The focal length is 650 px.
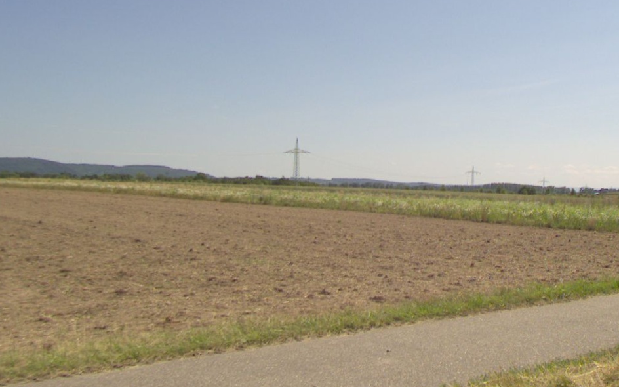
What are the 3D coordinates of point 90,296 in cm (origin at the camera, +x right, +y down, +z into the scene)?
(-386, 178, 1225)

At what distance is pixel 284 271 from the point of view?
50.3 ft

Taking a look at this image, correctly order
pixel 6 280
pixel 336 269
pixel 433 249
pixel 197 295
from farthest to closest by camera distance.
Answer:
pixel 433 249, pixel 336 269, pixel 6 280, pixel 197 295

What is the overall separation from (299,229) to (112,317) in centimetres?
2065

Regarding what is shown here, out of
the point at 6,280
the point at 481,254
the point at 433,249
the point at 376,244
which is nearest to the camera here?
the point at 6,280

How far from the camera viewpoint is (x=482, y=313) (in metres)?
9.98

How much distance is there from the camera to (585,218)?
1526 inches

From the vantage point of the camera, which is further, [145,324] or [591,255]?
[591,255]

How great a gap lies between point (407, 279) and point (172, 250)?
26.5 feet

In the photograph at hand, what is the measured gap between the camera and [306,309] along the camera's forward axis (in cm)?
1107

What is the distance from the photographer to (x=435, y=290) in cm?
1320

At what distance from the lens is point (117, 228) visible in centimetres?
2857

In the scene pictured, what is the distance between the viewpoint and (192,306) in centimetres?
1136

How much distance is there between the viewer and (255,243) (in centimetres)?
2305

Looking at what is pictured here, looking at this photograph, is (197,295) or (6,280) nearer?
(197,295)

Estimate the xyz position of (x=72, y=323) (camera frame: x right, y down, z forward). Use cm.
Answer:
(-344, 185, 1012)

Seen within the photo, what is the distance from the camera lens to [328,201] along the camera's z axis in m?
59.8

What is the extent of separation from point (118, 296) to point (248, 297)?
2.30 meters

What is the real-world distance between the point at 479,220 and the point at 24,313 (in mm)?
34872

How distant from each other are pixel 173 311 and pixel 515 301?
572cm

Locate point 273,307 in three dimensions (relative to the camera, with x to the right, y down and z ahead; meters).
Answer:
(-0.60, 1.91, 11.47)

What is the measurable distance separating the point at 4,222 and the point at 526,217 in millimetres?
29650

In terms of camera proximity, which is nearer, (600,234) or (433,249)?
(433,249)
